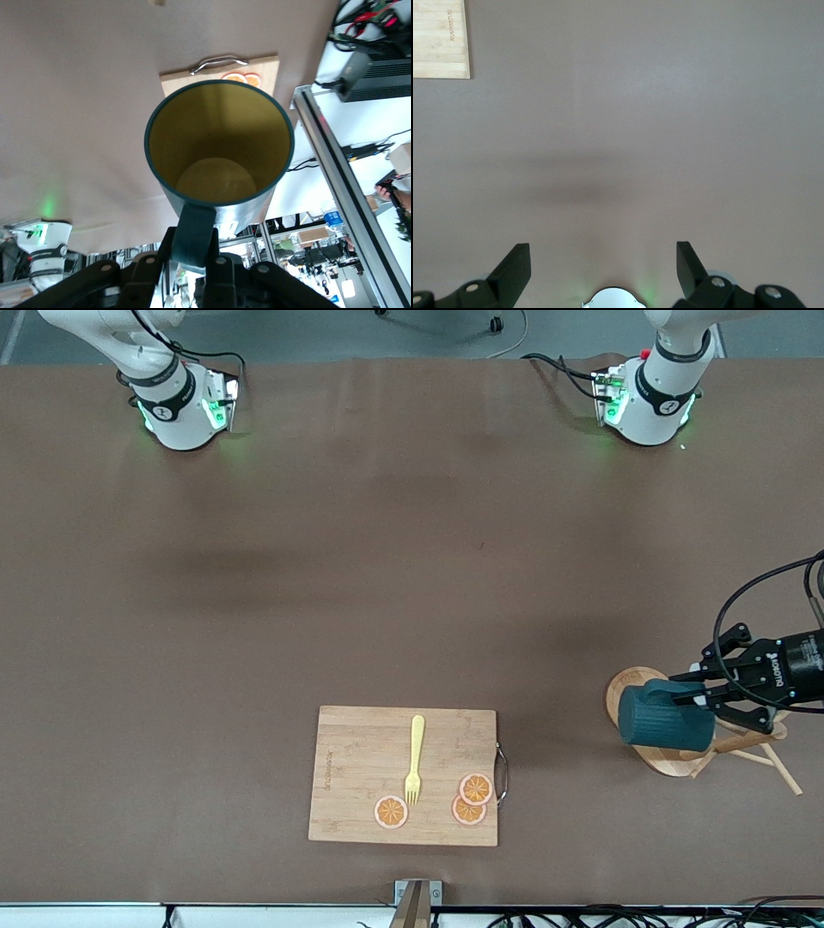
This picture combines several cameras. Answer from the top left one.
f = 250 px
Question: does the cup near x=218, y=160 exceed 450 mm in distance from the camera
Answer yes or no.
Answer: No

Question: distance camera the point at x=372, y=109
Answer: 731 mm

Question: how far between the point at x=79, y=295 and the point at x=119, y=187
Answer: 819 mm

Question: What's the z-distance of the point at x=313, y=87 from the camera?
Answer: 599 mm

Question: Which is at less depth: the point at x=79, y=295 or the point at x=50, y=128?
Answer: The point at x=79, y=295

